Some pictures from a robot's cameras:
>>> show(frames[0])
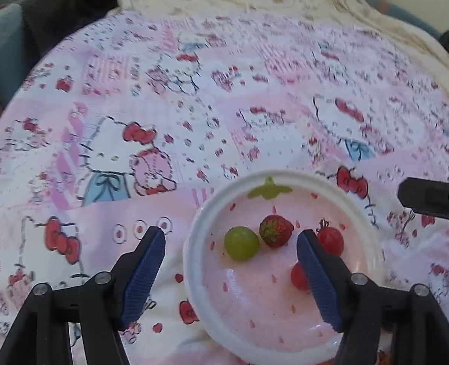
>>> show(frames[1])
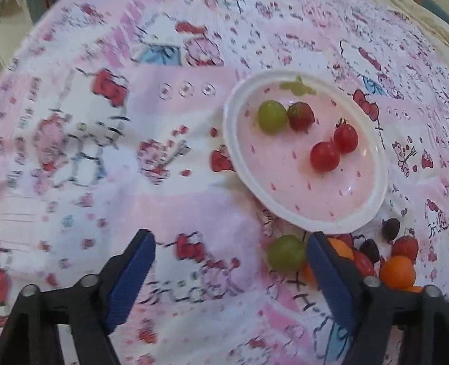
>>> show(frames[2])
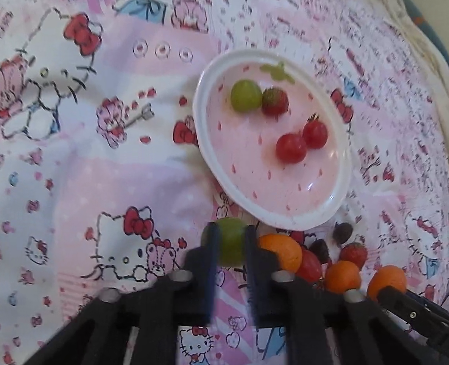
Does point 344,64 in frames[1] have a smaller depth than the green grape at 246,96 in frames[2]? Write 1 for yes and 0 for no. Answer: 0
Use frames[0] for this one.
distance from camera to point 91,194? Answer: Approx. 0.204 metres.
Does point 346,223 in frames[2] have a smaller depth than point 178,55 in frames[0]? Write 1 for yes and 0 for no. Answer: 1
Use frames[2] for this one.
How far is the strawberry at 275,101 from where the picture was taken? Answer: Approx. 0.223 metres.
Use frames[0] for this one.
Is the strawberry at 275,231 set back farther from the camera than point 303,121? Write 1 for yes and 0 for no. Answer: 0
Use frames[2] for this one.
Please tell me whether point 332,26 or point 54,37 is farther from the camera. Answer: Point 332,26.
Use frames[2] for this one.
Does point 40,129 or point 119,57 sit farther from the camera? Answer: Point 119,57.
